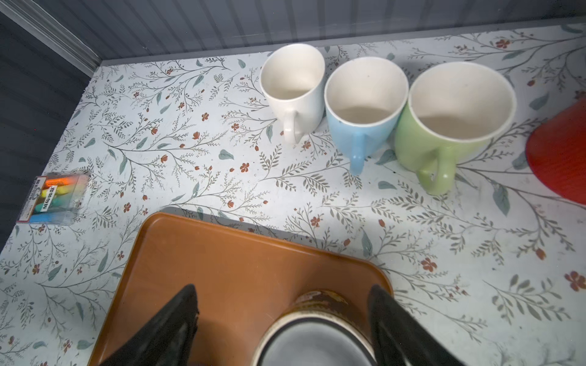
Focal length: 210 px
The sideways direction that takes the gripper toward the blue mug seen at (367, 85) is right.
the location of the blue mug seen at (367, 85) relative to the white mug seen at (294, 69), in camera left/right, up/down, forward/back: 89 mm to the right, 34 mm down and 30 mm back
